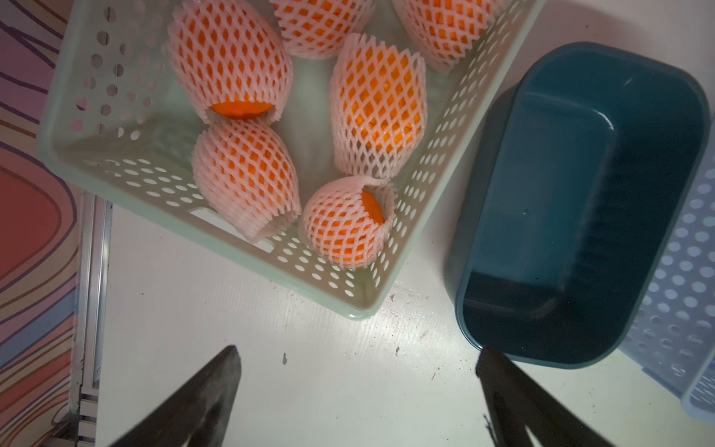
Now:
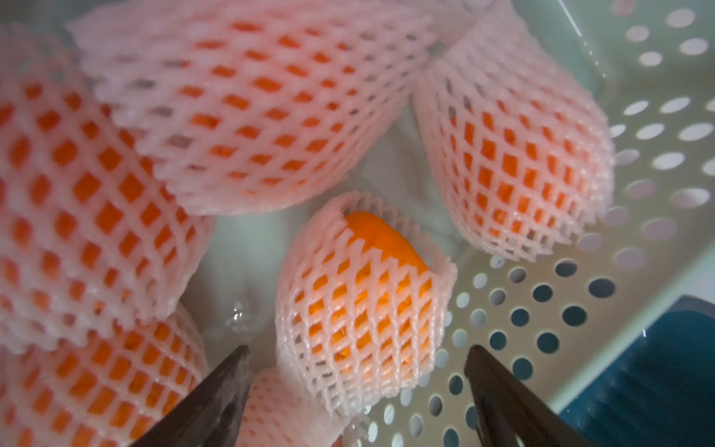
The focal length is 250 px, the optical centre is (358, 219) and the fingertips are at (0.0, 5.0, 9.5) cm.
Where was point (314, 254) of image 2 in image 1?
[350, 54]
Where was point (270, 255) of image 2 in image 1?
[321, 115]
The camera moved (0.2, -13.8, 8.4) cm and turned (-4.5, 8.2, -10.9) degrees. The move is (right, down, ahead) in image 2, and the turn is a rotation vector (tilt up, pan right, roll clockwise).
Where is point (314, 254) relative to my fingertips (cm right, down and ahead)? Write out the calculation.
Match in image 1: (350, 54)
Lens distortion: small, but non-square pixels can throw off triangulation
Depth by eye: about 9.6 cm
Right of the camera = (x - centre x) * depth / focal length = (314 - 358) * 9.6 / 250 = -1.7 cm
Down from the camera = (y - centre y) * depth / focal length = (254 - 219) * 9.6 / 250 = 1.3 cm
Offset = (right, down, depth) - fingertips = (-1.7, 1.3, 9.6) - (0.0, 5.0, 9.5) = (-1.7, -3.7, 0.1) cm
Is that point where the fingertips would close? no
